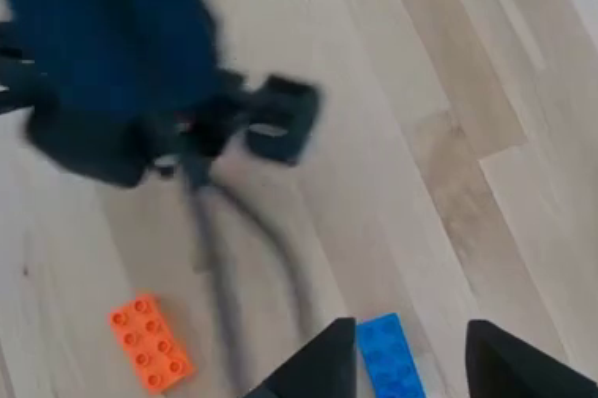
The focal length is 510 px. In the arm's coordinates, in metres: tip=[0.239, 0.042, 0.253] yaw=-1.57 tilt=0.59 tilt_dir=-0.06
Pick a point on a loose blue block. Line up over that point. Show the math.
Loose blue block: at (388, 364)
Going straight down, the gripper lands at: (357, 381)
Gap right in the picture ≈ 0.021 m
Gap up in the picture ≈ 0.011 m
Picture right, in the arm's axes = (cos(yaw), sin(yaw)) = (cos(-1.57), sin(-1.57)) = (0.001, -1.000)
Picture up, in the arm's axes = (-sin(yaw), cos(yaw)) = (1.000, 0.001)
Move = gap right × picture right + gap up × picture up = 0.021 × (0.001, -1.000) + 0.011 × (1.000, 0.001) = (0.011, -0.021) m
Target = tip + move = (0.239, 0.042) + (0.011, -0.021) = (0.250, 0.021) m
Distance to move = √(0.011² + (-0.021)²) = 0.024 m
Lined up before moving (within 0.02 m)? 0.024 ≥ 0.02, so no
